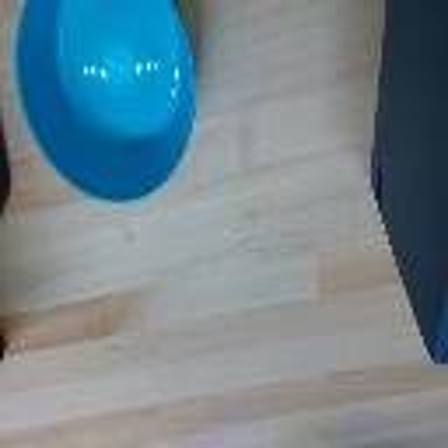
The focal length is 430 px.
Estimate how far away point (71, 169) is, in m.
0.32
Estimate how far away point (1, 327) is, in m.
0.41
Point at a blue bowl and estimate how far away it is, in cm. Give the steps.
Pixel: (106, 89)
Endpoints: (22, 101), (194, 101)
Size in the image = 194 − 22 = 172 px
Physical size ≈ 12.0 cm
Depth = focal length × physical size ÷ size in the image = 430 × 12.0 ÷ 172 = 30.0 cm
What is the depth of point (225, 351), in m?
0.42
